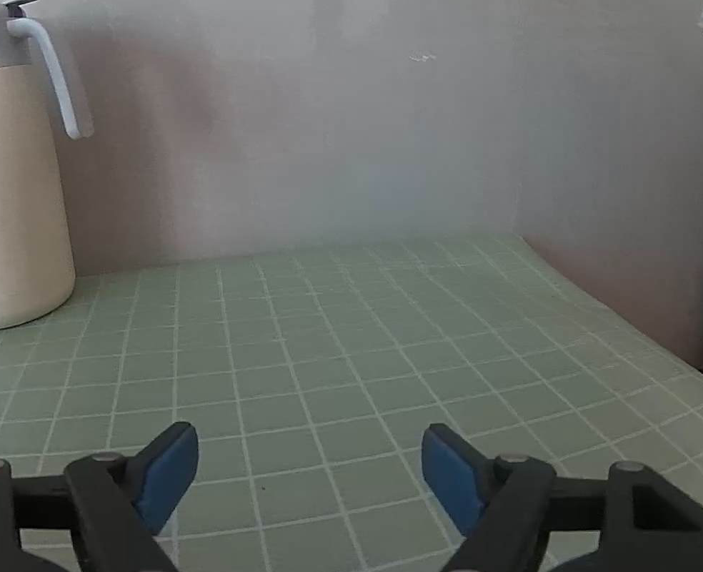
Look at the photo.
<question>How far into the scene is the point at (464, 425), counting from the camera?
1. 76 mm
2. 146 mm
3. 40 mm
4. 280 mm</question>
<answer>4</answer>
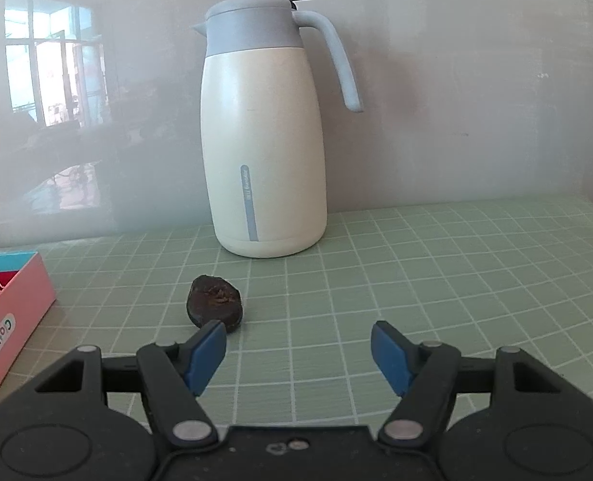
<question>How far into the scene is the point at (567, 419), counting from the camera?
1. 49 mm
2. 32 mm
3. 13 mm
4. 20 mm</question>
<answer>1</answer>
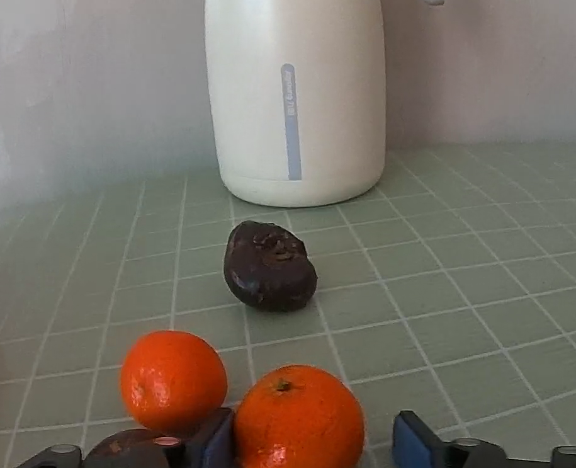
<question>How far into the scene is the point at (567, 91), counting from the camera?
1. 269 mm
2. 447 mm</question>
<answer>2</answer>
